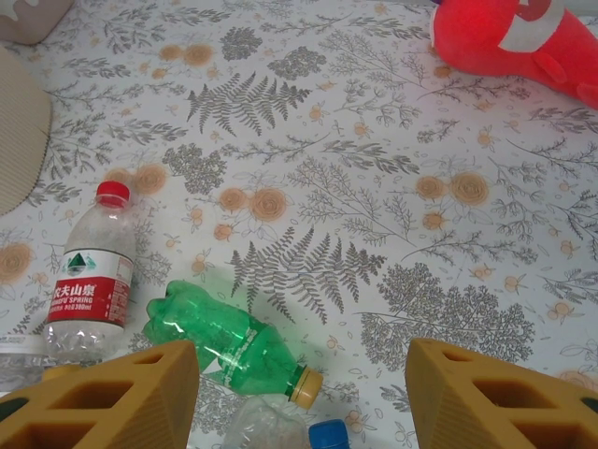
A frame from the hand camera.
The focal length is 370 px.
Comparing the spot at pixel (334, 173) and the spot at pixel (269, 410), the smaller distance from the camera belongs to the spot at pixel (269, 410).
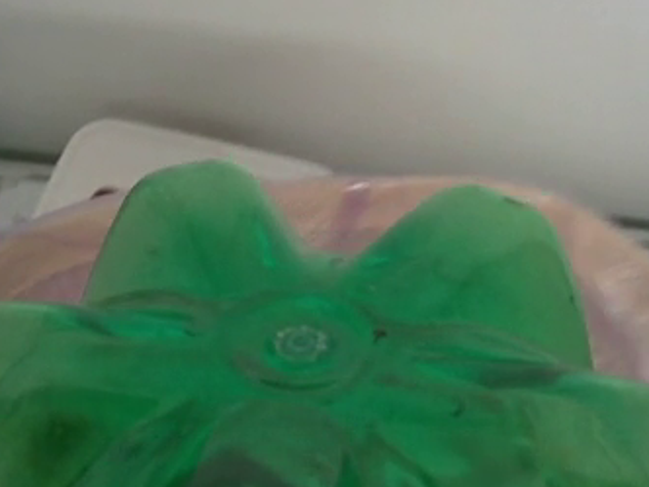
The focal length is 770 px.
Comparing the spot at pixel (458, 147) and the spot at pixel (167, 415), the smaller distance from the camera belongs to the spot at pixel (167, 415).
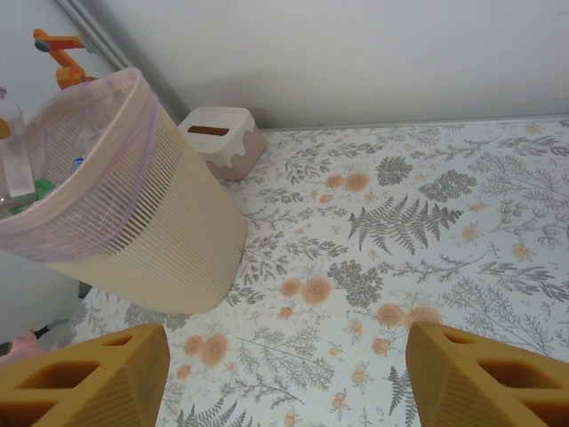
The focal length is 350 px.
Comparing the spot at pixel (413, 339) and the spot at pixel (533, 165), the smaller distance from the camera belongs to the spot at pixel (413, 339).
